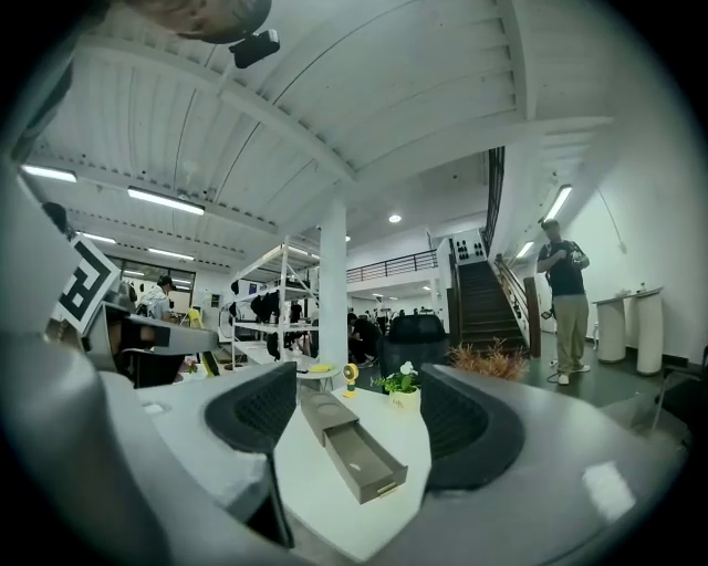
[request] How far does point (450, 157) sit from point (445, 188)? (Unit: metres)
[reply] 4.90 meters.
[request] Point (429, 208) from point (279, 238), distance? (Unit: metres)
[reply] 5.79 meters.
[request] Is point (279, 238) more than 4.4 meters from where the picture was taken? Answer yes or no.
[reply] No.
